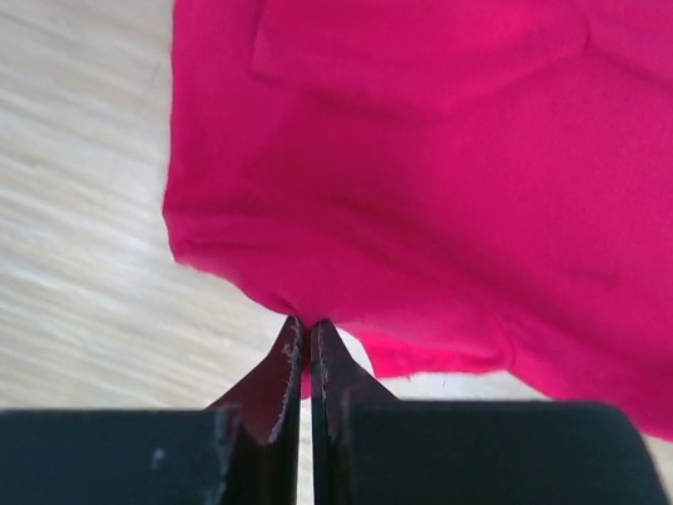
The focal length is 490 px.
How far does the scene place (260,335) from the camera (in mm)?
344

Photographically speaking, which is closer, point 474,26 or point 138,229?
point 474,26

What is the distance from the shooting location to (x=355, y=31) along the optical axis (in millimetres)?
288

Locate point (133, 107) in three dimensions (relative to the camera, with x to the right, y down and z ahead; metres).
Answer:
(-0.127, -0.091, 0.306)

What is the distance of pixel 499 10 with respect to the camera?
28.4 cm

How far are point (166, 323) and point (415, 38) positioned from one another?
0.25m

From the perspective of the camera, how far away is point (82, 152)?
0.31 m

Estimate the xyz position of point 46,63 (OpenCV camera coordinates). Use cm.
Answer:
(-17.9, -11.7, 30.0)

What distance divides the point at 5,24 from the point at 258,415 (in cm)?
33.2

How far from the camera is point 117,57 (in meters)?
0.30

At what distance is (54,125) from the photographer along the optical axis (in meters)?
0.31

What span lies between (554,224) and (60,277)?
0.33 metres

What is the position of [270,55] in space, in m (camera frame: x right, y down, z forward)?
(-0.039, -0.114, 0.287)

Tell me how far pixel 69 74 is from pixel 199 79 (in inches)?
3.37

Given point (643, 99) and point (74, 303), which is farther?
point (74, 303)

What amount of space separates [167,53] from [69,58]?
0.201 feet

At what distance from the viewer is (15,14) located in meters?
0.29

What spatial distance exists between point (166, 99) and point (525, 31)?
8.56 inches

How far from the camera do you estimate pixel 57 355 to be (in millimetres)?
349

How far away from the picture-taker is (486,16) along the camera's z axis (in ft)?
0.94
